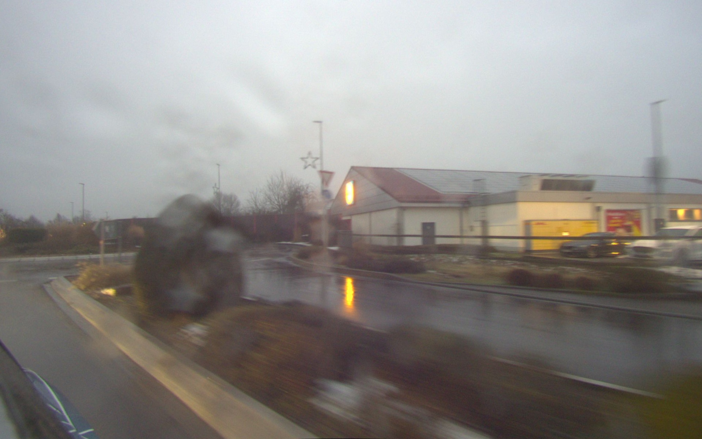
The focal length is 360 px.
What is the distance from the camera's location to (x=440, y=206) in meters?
28.2

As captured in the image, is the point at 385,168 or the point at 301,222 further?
the point at 385,168

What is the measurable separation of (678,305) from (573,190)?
23294 millimetres

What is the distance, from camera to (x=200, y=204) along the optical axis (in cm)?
584

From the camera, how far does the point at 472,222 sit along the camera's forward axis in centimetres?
2866

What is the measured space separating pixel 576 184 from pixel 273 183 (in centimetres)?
5162

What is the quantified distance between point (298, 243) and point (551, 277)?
81.9 ft

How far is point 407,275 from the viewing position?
35.4ft

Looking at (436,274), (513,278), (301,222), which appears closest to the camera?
(513,278)

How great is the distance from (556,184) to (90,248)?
29569mm

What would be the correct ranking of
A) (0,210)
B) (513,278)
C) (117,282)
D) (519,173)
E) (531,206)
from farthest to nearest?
(519,173), (531,206), (0,210), (513,278), (117,282)

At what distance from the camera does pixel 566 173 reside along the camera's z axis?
2685 centimetres

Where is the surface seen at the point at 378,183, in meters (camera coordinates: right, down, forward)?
(3.00, -3.09, 33.17)

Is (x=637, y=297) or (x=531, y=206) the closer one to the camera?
(x=637, y=297)

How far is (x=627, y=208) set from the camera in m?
25.8

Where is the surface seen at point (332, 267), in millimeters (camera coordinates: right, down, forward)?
(-466, 1647, 12562)

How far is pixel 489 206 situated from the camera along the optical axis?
26720mm

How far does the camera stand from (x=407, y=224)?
27.9m

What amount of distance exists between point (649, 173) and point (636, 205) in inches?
943

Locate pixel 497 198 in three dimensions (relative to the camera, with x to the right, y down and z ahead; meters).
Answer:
(10.68, -1.32, 25.74)

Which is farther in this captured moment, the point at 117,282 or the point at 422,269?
the point at 422,269

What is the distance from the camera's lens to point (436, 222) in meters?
28.5

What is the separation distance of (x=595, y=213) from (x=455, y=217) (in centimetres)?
939
